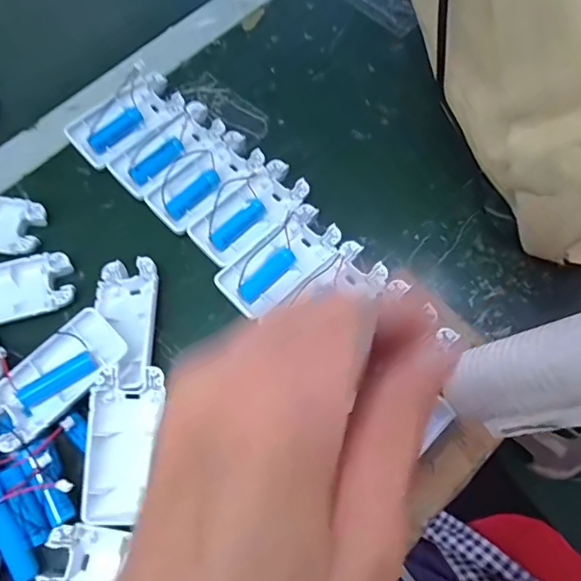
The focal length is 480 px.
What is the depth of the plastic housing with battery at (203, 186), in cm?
37.7
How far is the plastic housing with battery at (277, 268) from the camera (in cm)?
35.4
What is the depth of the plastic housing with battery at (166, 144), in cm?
38.7
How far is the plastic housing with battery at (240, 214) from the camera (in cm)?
36.8
